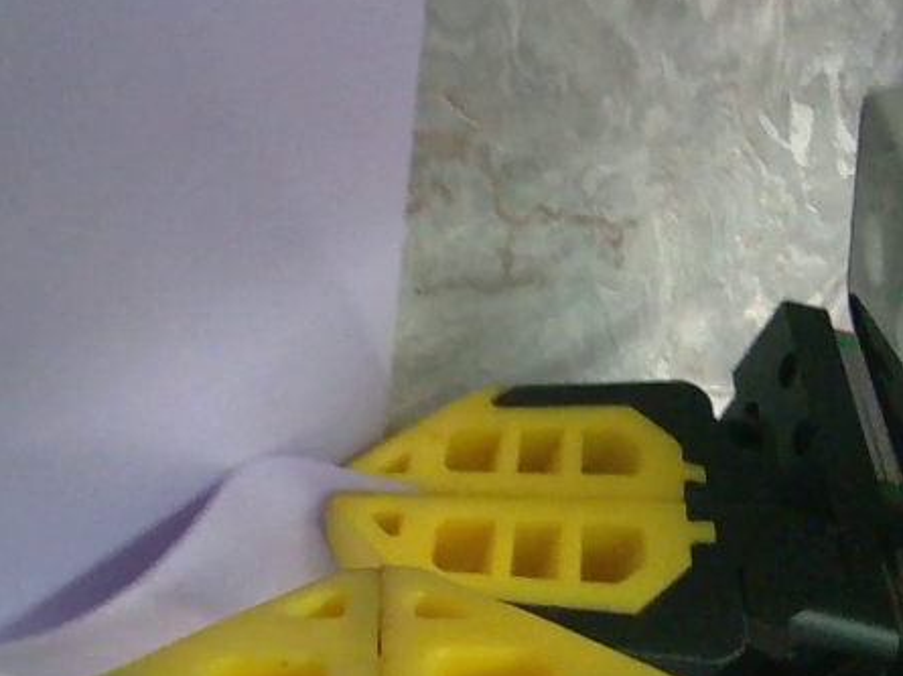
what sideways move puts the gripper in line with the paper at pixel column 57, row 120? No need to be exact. Best guess: 4 cm left.
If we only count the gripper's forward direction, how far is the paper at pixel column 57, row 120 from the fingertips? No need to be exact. That'd be 3 cm.
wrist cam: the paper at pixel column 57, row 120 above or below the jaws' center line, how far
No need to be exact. Moving 5 cm up aligns it.
